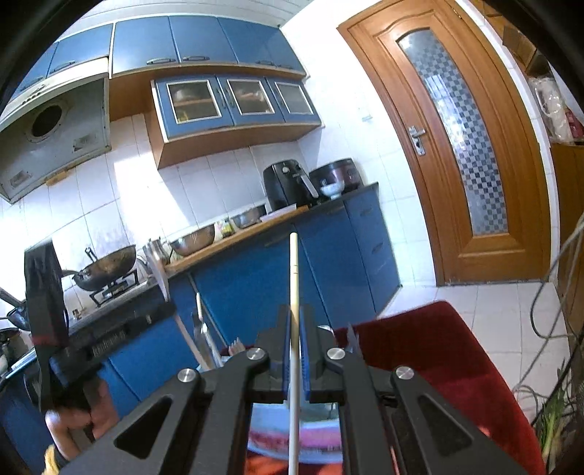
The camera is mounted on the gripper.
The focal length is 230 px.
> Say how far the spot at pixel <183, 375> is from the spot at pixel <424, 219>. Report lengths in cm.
151.4 centimetres
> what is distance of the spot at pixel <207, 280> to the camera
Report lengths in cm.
68.9 centimetres
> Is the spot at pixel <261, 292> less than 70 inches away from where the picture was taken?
Yes
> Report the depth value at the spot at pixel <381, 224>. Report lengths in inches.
56.3 inches
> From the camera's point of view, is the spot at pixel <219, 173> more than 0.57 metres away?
Yes
